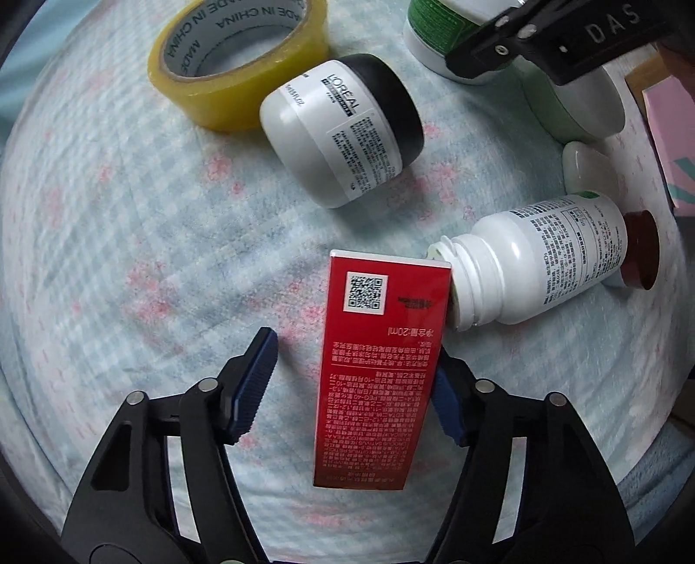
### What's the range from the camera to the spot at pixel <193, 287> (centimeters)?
12.1

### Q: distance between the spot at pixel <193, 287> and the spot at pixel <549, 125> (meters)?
0.230

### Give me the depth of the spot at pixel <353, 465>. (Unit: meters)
0.086

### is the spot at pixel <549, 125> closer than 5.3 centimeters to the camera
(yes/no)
No.

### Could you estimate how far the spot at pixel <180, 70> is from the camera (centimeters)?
9.3

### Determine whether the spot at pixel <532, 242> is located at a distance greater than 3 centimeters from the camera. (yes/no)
Yes.

